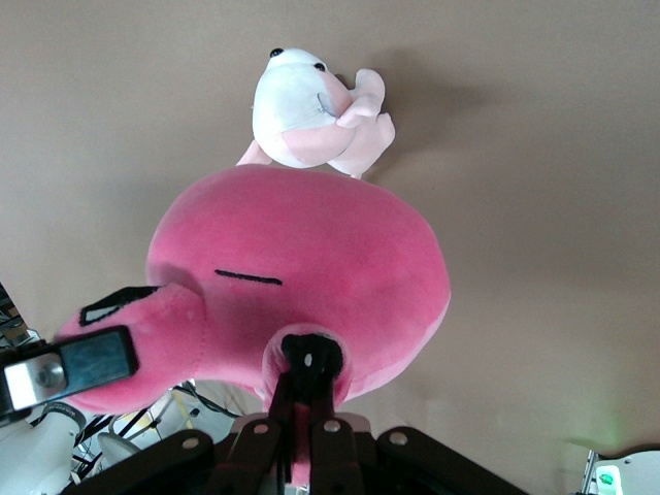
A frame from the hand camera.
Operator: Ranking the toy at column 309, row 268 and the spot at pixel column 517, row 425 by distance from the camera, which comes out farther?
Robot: spot at pixel column 517, row 425
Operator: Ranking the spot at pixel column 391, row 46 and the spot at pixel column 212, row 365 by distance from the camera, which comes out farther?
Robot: spot at pixel column 391, row 46
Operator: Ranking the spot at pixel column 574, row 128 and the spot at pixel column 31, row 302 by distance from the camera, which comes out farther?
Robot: spot at pixel column 31, row 302
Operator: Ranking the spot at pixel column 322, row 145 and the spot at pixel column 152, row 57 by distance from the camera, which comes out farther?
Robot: spot at pixel column 152, row 57
